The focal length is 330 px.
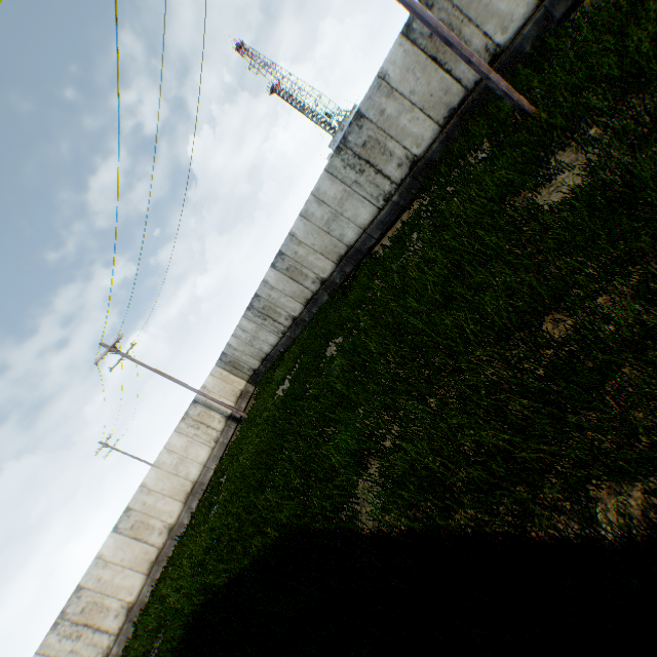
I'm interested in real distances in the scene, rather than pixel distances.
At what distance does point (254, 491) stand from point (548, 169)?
11457 millimetres

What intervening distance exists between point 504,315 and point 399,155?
34.1 feet

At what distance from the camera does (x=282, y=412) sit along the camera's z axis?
13477 mm

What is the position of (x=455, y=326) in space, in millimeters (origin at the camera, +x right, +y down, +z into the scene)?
(2089, -25, 5414)

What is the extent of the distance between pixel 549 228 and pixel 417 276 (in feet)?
11.0

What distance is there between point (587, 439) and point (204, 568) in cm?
1293

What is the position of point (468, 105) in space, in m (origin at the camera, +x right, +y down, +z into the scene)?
(4.68, -7.46, 10.98)

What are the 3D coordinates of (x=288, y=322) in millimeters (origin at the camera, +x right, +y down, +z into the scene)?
(-2481, -354, 20625)

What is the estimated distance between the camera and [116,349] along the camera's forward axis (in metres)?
19.6

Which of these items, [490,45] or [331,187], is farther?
[331,187]

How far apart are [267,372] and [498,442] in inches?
825

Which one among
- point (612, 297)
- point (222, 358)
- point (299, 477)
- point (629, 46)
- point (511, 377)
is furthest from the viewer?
point (222, 358)

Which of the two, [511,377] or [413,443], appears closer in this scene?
[511,377]

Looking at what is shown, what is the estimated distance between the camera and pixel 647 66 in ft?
16.0

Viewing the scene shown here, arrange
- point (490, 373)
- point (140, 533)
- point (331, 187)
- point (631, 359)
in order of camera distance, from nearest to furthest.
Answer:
point (631, 359) → point (490, 373) → point (331, 187) → point (140, 533)

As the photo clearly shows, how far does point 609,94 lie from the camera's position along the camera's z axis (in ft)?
16.1

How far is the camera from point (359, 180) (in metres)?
13.6

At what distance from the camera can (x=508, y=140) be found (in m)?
7.87

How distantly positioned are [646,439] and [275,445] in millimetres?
11087

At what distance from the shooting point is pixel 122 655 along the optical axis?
15.2m

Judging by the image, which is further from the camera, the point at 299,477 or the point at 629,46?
the point at 299,477

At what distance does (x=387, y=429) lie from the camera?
5652 millimetres

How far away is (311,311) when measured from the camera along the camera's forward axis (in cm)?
1941
